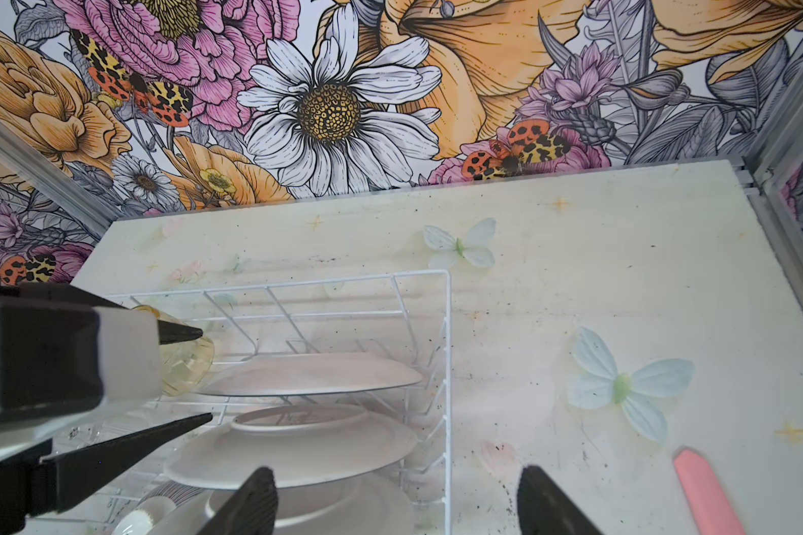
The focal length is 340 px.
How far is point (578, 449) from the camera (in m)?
0.32
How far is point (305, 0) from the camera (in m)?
0.39
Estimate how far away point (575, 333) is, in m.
0.37
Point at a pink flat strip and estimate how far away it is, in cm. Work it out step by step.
Location: (710, 511)
Edge pixels: (697, 526), (734, 508)
Size in the image = sqrt((734 - 697)**2 + (526 - 508)**2) = 41 px
True size ~ 3.2 cm
Distance = focal length * true size / size in the image = 340 * 3.2 / 41 = 26.5 cm
